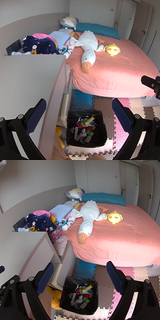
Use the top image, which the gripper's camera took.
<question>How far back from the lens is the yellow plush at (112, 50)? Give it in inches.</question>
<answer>36.6 inches</answer>
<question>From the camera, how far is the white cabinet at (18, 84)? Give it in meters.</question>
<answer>0.227 meters</answer>
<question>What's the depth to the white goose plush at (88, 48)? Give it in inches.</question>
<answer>33.2 inches</answer>
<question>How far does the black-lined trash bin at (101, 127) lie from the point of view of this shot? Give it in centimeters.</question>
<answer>65.2 centimeters</answer>
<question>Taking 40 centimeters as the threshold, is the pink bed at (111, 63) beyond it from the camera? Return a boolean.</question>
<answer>true</answer>
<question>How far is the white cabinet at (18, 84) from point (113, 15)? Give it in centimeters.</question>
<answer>314.2 centimeters</answer>
